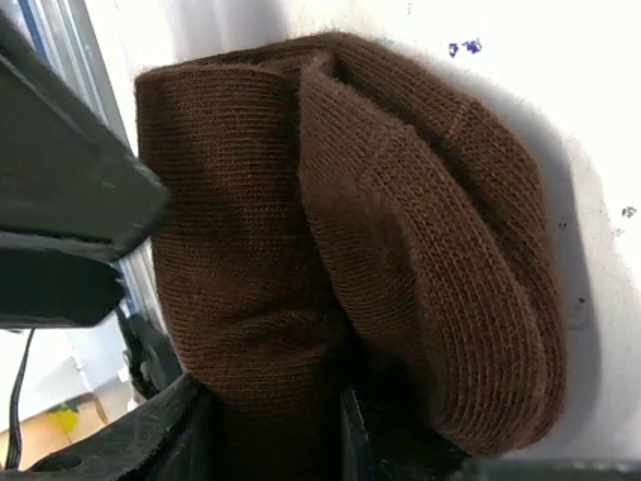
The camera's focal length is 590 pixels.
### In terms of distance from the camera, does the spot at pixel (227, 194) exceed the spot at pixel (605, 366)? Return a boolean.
True

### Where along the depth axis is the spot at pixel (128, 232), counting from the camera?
Approximately 8.8cm.

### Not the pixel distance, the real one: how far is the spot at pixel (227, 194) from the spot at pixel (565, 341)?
Close to 6.4cm.

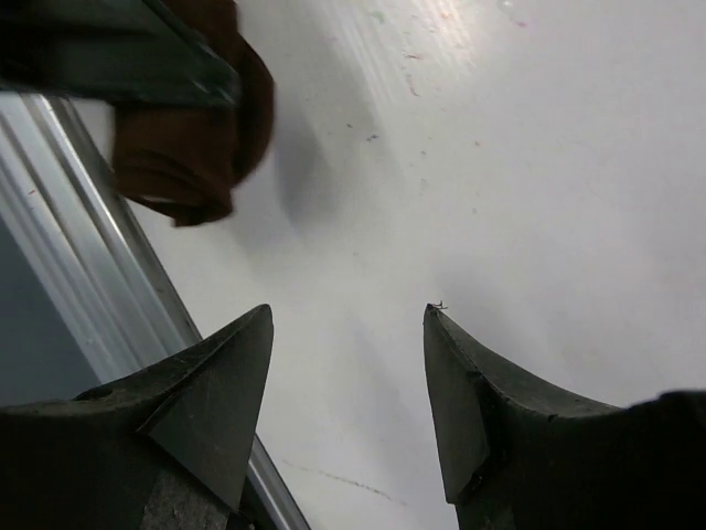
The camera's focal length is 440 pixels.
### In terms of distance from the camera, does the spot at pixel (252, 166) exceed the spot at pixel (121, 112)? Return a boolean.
True

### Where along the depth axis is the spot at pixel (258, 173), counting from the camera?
Approximately 28.8cm.

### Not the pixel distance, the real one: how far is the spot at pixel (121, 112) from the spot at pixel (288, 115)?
Close to 11.9cm.

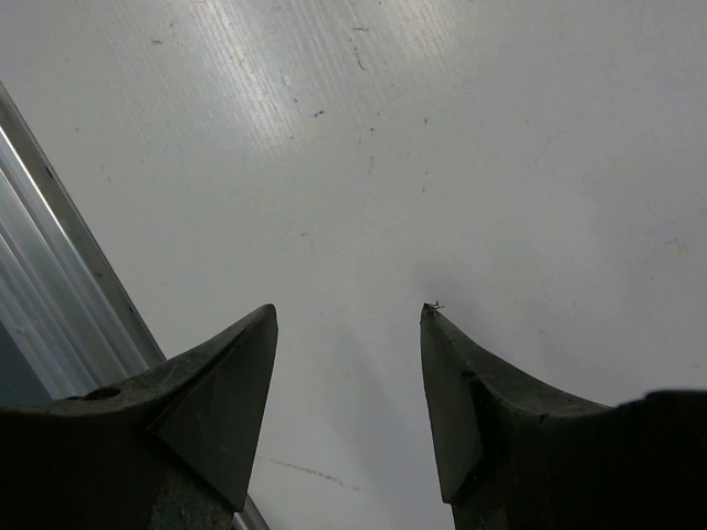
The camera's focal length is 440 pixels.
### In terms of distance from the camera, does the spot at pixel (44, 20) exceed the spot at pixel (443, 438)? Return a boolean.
True

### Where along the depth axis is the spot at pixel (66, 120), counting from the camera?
Approximately 28.1cm.

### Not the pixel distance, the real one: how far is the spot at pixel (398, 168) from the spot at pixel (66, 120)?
Close to 22.0cm.

